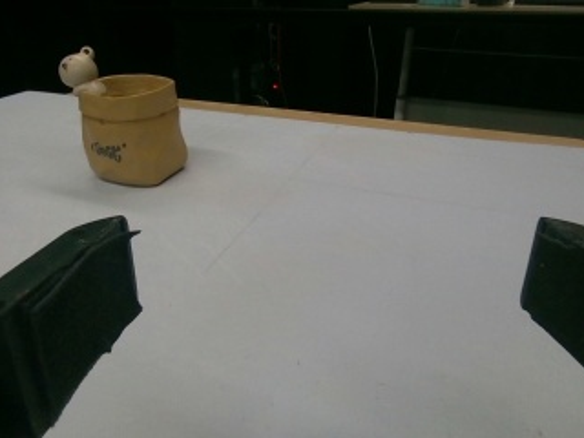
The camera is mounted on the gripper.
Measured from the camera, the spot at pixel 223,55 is 165.7 cm away.
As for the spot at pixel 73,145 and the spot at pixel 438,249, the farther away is the spot at pixel 73,145.
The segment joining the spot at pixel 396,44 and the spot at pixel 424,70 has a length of 15.4 cm.
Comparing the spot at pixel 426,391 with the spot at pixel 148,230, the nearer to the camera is the spot at pixel 426,391.
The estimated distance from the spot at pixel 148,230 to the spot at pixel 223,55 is 155.3 cm.
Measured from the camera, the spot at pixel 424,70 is 161.9 cm away.
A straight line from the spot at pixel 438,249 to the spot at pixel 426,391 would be 10.7 cm long.
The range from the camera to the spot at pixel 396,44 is 158.9 cm.
